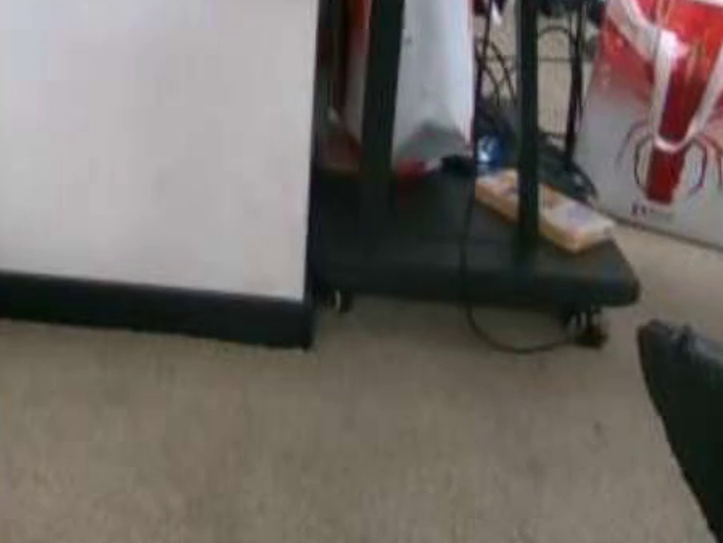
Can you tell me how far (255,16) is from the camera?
2.751 ft

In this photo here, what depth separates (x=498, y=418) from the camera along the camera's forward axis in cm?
90.4

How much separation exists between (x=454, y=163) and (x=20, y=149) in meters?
0.656

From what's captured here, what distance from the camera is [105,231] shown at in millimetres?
903

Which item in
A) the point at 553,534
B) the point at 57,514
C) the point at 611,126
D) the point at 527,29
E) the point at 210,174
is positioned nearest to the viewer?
the point at 57,514

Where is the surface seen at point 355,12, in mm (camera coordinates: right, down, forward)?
(-12, -260, 1081)

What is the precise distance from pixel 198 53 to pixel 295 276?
22.6cm

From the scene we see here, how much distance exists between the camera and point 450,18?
1.080 m

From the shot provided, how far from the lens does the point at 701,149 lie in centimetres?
130.7

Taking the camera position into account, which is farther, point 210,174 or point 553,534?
point 210,174

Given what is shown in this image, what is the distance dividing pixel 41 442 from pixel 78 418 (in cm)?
4.9

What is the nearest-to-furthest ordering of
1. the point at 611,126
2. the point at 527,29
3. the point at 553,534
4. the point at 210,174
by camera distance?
1. the point at 553,534
2. the point at 210,174
3. the point at 527,29
4. the point at 611,126

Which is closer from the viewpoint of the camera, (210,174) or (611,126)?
(210,174)

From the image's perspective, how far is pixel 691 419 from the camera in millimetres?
112

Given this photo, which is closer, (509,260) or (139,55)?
(139,55)

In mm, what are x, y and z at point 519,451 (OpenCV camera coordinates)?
(163, 145, 861)

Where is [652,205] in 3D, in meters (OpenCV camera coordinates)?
(0.466, -0.077, 1.365)

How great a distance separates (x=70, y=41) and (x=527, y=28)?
21.17 inches

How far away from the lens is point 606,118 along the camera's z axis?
53.67 inches

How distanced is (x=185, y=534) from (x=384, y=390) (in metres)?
0.296

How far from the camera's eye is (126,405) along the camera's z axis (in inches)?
32.48

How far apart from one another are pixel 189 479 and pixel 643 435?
502mm

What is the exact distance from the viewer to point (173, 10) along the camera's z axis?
0.830 metres
